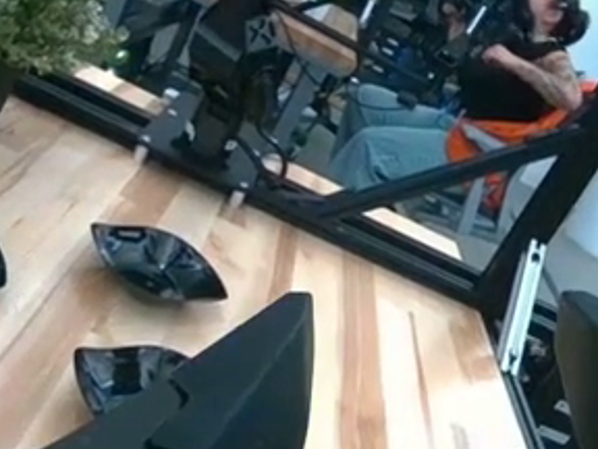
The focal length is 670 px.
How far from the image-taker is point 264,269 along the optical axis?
2.111 ft

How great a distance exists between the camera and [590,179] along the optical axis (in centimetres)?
71.0

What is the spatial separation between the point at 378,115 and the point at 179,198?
1.86m

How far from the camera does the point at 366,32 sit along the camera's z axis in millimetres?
2277

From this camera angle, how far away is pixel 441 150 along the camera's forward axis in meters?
2.43

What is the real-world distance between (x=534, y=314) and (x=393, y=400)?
29.9cm

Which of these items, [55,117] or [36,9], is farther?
[55,117]

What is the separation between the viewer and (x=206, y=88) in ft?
2.36

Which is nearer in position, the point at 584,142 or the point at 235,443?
the point at 235,443

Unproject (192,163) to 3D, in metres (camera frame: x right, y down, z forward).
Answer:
(-0.109, -0.064, 0.722)

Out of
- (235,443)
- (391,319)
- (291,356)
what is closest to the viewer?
(235,443)

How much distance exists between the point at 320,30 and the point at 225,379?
2.06 m

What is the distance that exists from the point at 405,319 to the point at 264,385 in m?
0.62

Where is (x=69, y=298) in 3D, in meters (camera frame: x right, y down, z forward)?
(-0.155, 0.050, 0.484)

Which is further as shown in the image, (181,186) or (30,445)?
(181,186)

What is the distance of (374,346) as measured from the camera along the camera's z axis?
24.01 inches

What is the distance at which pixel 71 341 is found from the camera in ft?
1.47

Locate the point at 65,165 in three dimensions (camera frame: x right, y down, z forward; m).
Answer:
(-0.211, -0.055, 0.643)

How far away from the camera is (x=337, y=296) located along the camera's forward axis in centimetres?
65.8

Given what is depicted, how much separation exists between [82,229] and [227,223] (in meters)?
0.16

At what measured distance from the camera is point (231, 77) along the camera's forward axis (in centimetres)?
69.1

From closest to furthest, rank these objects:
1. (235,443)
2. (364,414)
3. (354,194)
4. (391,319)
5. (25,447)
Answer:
(235,443)
(25,447)
(364,414)
(391,319)
(354,194)

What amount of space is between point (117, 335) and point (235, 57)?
32.0cm
